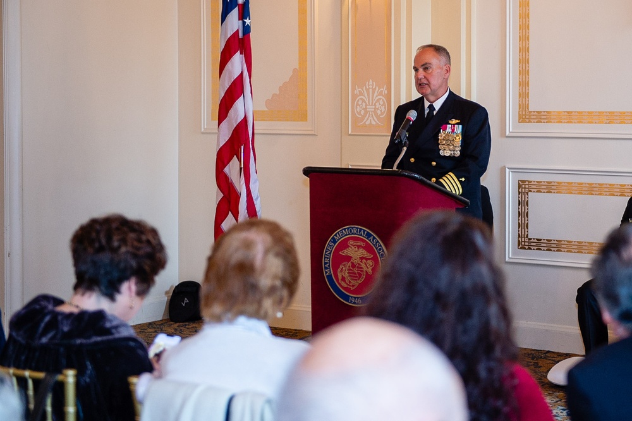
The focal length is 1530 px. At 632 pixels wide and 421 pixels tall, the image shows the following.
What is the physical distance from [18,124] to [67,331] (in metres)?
6.49

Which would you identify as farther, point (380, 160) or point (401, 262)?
point (380, 160)

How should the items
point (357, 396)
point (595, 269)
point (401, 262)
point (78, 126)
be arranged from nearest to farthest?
point (357, 396) < point (401, 262) < point (595, 269) < point (78, 126)

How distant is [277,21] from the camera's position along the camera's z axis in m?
10.9

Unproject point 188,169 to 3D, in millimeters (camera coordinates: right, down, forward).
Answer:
(-989, -320, 11844)

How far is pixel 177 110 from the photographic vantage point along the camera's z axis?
1187 cm

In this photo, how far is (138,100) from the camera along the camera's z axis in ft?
37.1

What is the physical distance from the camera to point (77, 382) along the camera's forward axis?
343 cm

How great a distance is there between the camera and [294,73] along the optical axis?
1086 cm

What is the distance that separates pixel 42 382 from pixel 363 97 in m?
7.30

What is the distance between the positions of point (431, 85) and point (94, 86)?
2.88 m

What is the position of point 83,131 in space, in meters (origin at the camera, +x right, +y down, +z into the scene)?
(-1.60, -0.54, 10.56)

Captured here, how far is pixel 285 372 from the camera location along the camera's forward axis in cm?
292

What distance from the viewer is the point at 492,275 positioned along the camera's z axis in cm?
246

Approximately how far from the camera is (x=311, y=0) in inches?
418

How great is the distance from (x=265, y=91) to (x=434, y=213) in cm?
859

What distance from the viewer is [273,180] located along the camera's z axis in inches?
438

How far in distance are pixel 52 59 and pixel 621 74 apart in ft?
12.2

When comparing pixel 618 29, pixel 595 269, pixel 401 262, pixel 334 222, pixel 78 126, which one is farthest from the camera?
pixel 78 126

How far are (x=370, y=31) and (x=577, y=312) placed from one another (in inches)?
91.6

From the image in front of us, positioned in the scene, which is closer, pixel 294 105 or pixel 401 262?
pixel 401 262

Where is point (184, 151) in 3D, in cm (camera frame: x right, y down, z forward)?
(-102, -46, 1187)
